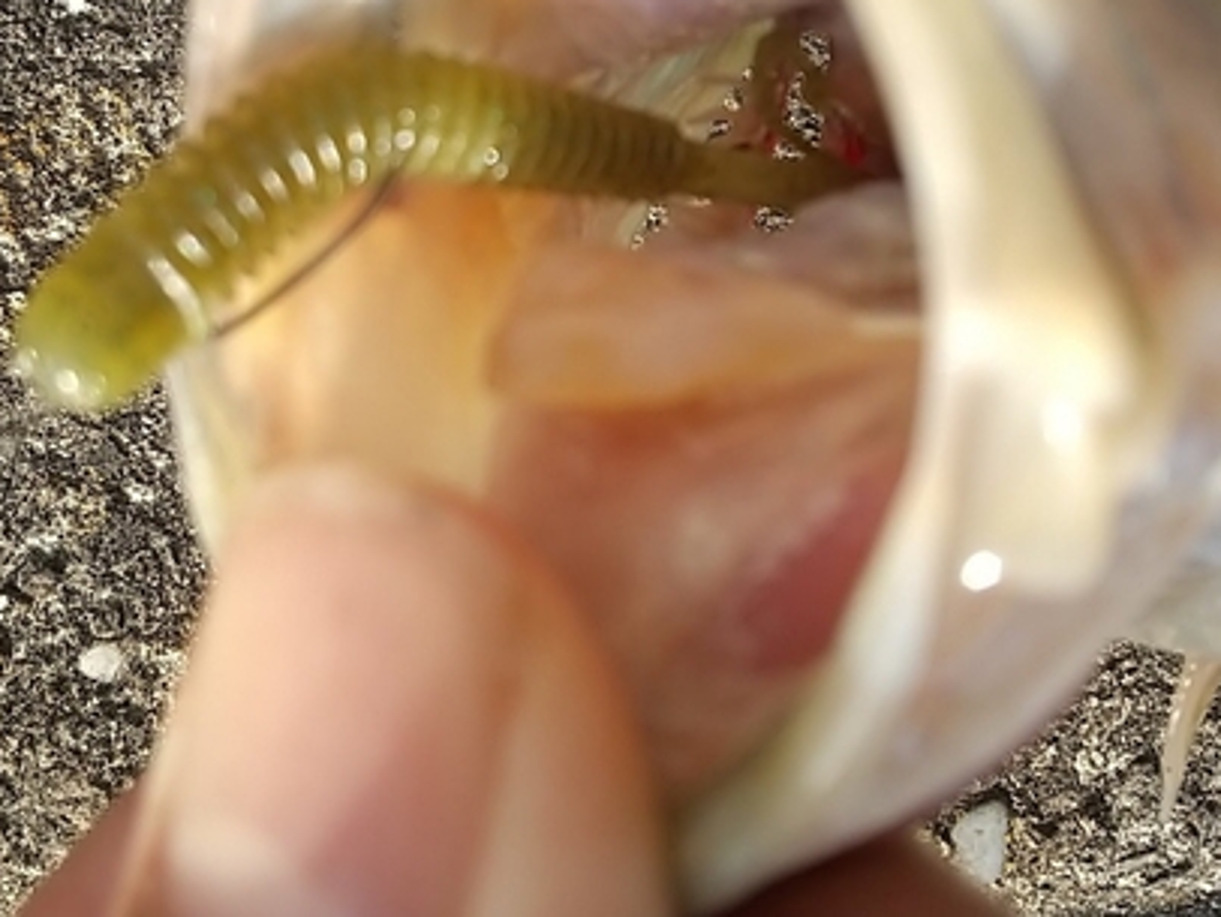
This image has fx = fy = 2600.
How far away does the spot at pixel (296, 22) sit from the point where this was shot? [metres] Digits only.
0.223
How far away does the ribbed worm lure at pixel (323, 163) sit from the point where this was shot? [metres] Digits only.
0.206
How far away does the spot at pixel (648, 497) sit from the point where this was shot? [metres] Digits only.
0.219
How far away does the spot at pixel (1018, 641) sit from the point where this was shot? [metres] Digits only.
0.203
